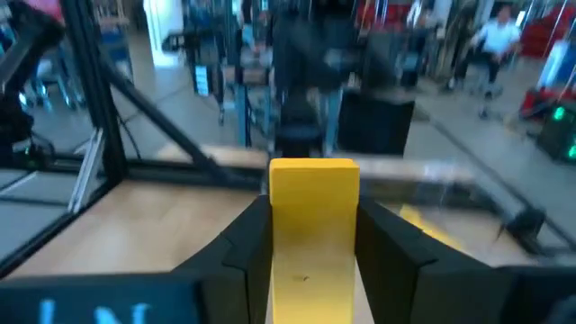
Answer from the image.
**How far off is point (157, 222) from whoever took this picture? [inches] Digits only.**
18.3

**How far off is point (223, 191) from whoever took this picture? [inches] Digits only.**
21.7

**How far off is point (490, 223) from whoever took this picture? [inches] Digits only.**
19.0

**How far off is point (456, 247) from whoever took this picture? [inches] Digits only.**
16.8

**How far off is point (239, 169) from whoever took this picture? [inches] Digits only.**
23.2

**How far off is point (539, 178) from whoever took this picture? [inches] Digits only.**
89.5

